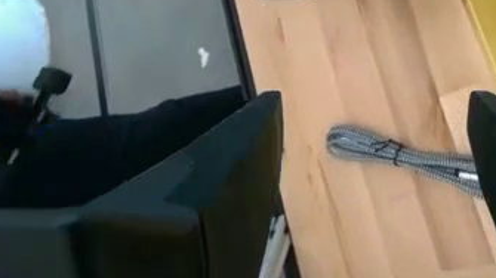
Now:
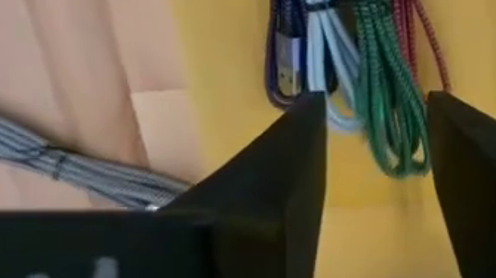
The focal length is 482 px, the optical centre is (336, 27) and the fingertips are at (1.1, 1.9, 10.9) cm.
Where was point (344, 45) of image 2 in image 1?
out of view
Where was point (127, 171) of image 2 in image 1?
[440, 155]
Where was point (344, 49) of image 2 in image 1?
out of view
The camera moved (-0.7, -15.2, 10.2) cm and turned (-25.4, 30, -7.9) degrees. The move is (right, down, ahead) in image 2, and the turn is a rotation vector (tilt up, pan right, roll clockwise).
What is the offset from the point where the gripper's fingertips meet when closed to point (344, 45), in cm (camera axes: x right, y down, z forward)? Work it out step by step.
Match in image 1: out of view, so can't triangulate
Depth ≈ 20.7 cm
Right of the camera = (x - centre x) · depth / focal length = (344 - 336) · 20.7 / 482 = 0.3 cm
Down from the camera = (y - centre y) · depth / focal length = (45 - 27) · 20.7 / 482 = 0.8 cm
From the fingertips = (right, down, depth) - fingertips = (0.3, 0.8, 20.7) - (1.1, 1.9, 10.9) = (-0.8, -1.1, 9.8) cm
Between the fingers? no
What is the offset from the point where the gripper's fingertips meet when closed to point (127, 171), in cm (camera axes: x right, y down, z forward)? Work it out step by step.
Match in image 1: (440, 155)
Lens distortion: small
With the camera's turn undone = (440, 155) rotated by (25.4, -30, 7.9) degrees = (174, -72)
Shift in y = -72 - 171 = -243 px
Pixels from centre = -72 - 27 = -99 px
Depth = (focal length · move down - pixels from centre · move ahead) / shift = (482 · (-15.2) - (-99) · 10.2) / (-243) = (-7326.4 - (-1009.8)) / (-243) = -6316.6 / (-243) = 26.0 cm
Right of the camera = (x - centre x) · depth / focal length = (127 - 336) · 26.0 / 482 = -11.3 cm
Down from the camera = (y - centre y) · depth / focal length = (171 - 27) · 26.0 / 482 = 7.8 cm
From the fingertips = (right, down, depth) - fingertips = (-11.3, 7.8, 26.0) - (1.1, 1.9, 10.9) = (-12.4, 5.9, 15.1) cm
Between the fingers? no
